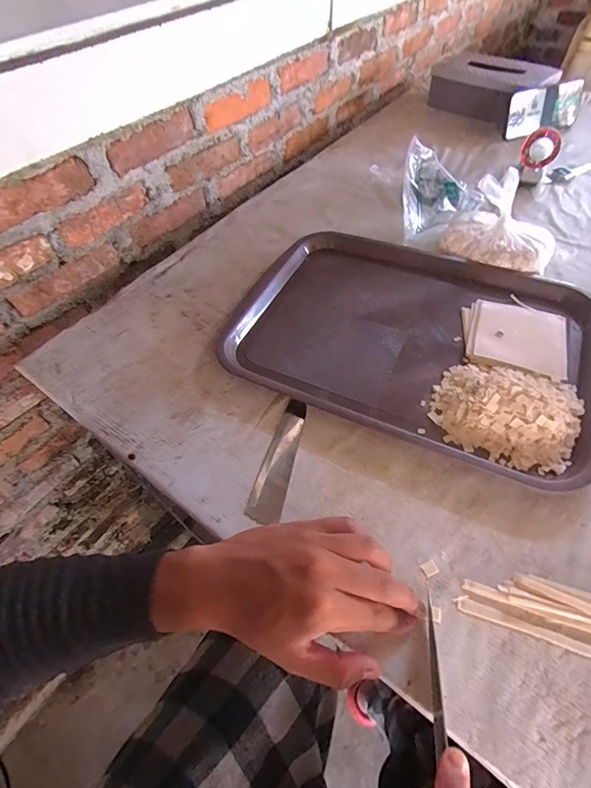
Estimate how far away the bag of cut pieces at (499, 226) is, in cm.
51.6
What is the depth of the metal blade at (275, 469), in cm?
38.5
